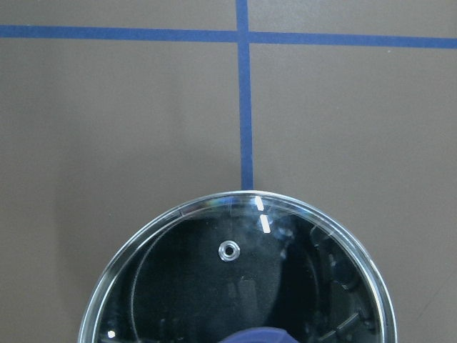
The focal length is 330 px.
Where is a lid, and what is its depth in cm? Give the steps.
Position in the image: (227, 264)
Opposite edges: (107, 266), (375, 266)
Span in pixels = 375 - 107 = 268 px
Actual span ≈ 16.6 cm
Distance from the camera = focal length · actual span / span in pixels = 330 · 16.6 / 268 = 20.4 cm
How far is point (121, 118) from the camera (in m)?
0.26
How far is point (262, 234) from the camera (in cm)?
22.2
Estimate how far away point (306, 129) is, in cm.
28.1
